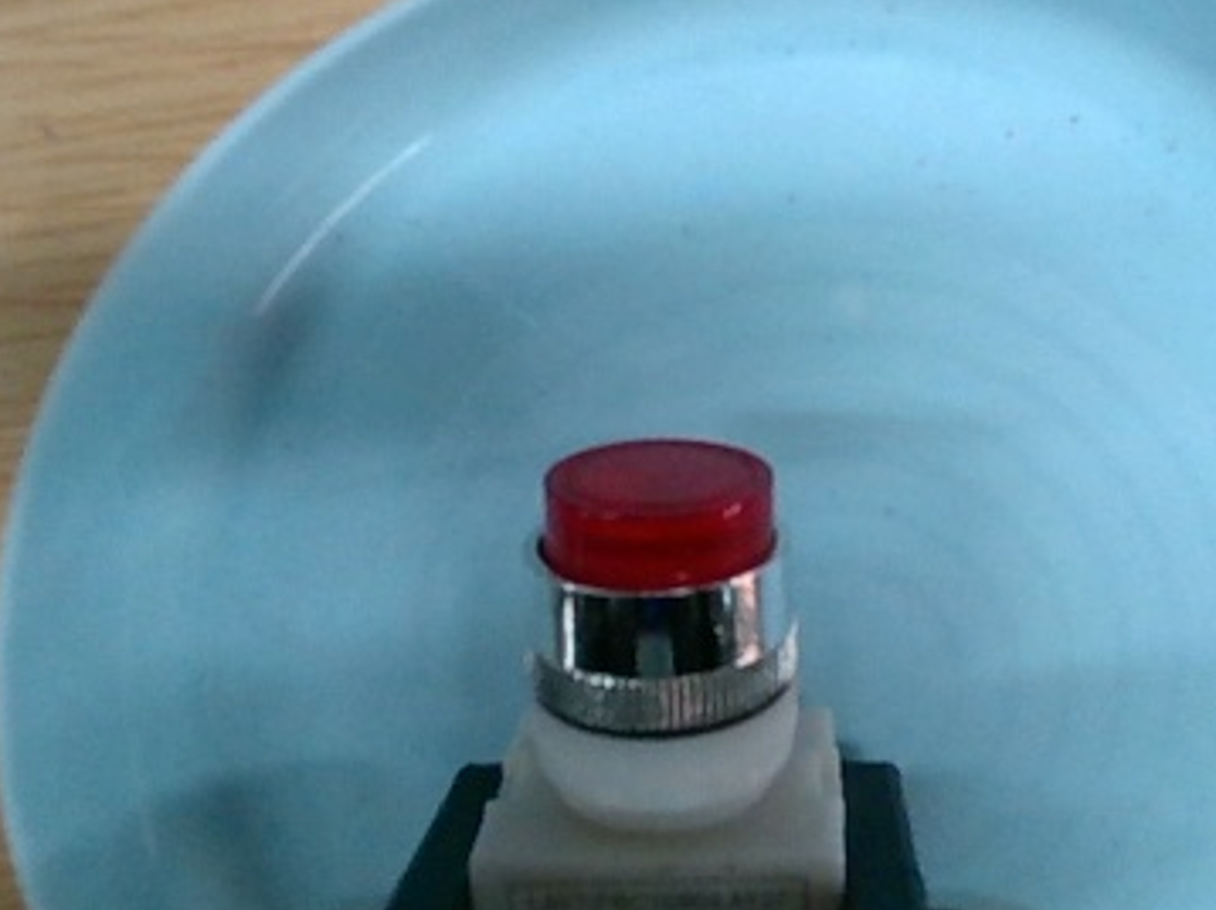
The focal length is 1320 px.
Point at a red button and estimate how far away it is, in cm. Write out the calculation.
Position in the image: (650, 514)
Edges: (548, 514), (772, 514)
Span in the image = 772 - 548 = 224 px
Actual span ≈ 2.3 cm
Distance = focal length · actual span / span in the image = 1320 · 2.3 / 224 = 13.6 cm
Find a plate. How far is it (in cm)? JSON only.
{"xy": [1170, 385], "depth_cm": 17.0}
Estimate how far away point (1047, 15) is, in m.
0.156
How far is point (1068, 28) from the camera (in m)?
0.157
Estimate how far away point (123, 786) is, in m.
0.163
